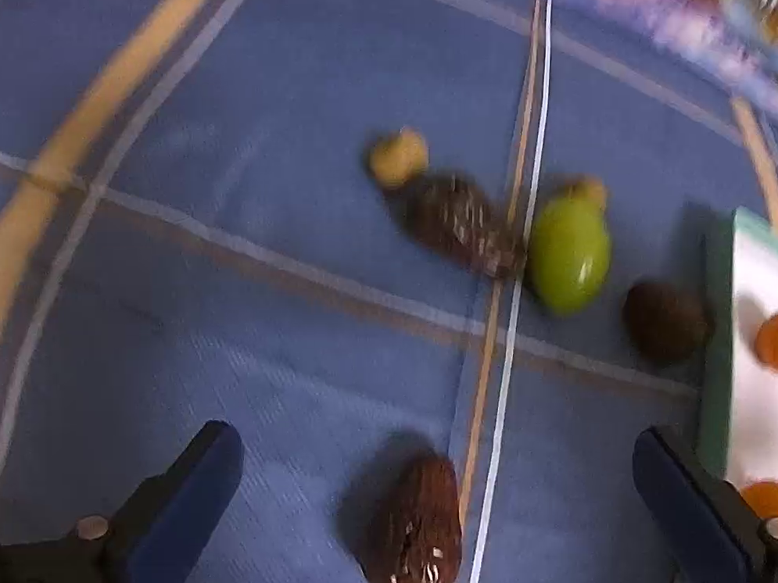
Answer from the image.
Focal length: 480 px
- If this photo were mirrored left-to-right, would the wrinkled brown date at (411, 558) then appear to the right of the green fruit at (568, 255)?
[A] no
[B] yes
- B
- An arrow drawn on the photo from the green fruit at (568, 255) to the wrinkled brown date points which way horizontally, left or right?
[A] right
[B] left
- B
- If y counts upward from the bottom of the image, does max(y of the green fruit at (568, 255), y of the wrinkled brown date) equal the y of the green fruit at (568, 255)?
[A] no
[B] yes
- B
